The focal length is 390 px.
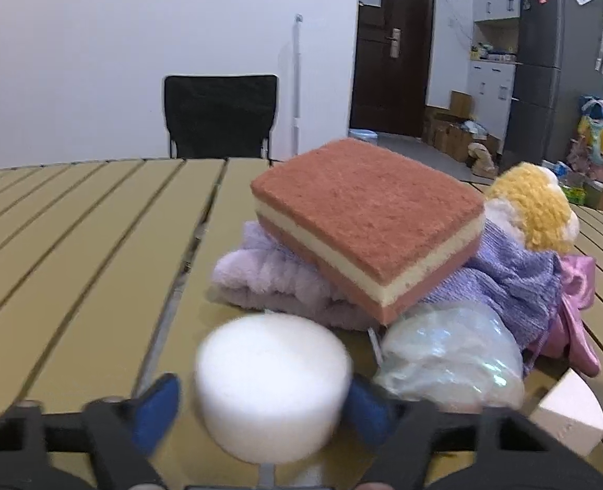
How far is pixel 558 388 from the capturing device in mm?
148

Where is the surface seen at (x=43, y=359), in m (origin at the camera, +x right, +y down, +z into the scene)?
(-0.134, 0.057, 0.164)

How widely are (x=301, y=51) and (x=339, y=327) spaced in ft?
5.18

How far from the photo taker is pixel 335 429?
0.14 meters

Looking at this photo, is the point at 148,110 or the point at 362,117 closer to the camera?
the point at 148,110

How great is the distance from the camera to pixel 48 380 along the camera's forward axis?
15.3 centimetres

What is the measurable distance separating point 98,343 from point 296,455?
0.399 feet

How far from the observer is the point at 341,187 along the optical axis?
179 mm

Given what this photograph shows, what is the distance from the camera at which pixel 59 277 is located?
0.23 meters

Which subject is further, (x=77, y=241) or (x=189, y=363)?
(x=77, y=241)

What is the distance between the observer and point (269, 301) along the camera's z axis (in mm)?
212

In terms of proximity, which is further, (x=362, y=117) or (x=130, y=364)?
(x=362, y=117)

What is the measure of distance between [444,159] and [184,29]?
8.286ft

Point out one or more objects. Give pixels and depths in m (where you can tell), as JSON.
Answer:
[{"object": "black chair", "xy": [220, 114], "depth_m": 1.164}, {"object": "small white foam wedge", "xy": [569, 420], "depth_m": 0.137}, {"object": "orange sponge", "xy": [369, 218], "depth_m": 0.160}, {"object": "white foam cylinder", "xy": [271, 385], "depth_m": 0.121}, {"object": "crumpled clear wrapper", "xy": [452, 360]}, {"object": "yellow plush toy", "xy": [532, 208], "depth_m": 0.194}]

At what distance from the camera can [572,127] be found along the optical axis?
213.7 cm

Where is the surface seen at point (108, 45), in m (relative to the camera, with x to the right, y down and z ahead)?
(-0.826, -0.919, 1.425)

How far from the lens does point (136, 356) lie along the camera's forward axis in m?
0.18

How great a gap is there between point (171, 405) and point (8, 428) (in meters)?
0.06
